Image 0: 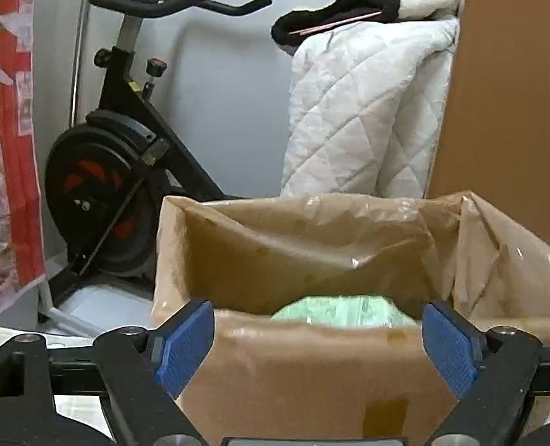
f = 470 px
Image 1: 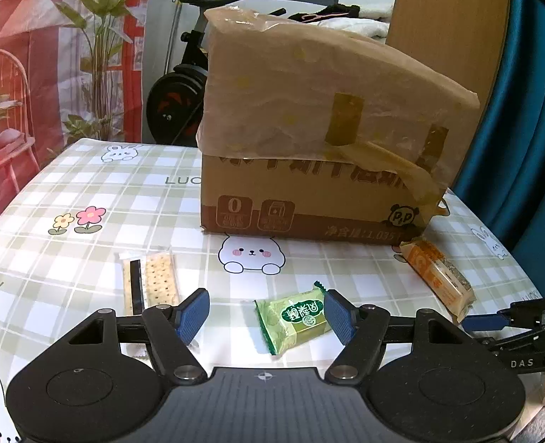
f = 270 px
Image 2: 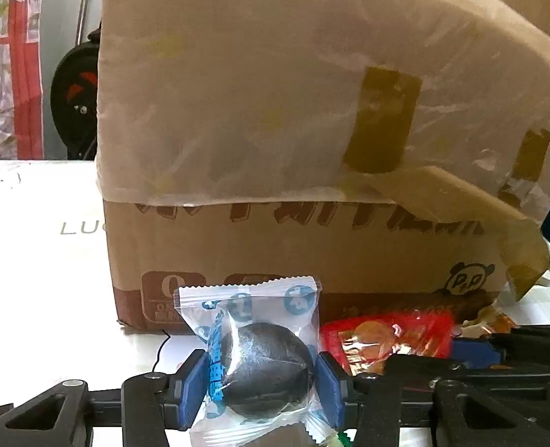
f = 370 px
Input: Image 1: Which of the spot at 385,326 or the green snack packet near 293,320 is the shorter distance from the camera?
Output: The spot at 385,326.
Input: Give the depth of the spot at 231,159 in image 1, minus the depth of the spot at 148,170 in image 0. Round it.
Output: -38 inches.
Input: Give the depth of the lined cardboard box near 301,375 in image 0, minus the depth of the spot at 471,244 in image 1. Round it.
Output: -5 inches.
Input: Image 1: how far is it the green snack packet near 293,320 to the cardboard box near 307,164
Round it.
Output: 6 inches.
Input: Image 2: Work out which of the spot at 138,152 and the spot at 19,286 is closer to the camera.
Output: The spot at 138,152.
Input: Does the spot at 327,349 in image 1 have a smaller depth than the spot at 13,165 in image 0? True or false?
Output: True.
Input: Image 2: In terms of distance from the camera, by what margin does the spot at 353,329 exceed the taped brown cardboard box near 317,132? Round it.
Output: 3 inches.
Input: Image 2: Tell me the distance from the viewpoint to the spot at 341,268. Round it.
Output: 8 inches.
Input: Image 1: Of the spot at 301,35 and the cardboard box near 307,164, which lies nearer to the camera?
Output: The spot at 301,35.
